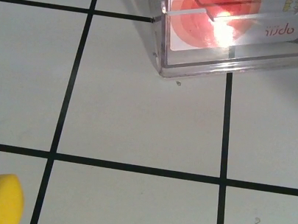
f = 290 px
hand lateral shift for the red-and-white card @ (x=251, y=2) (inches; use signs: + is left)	-1.9
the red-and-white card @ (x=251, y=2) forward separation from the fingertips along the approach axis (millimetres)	101
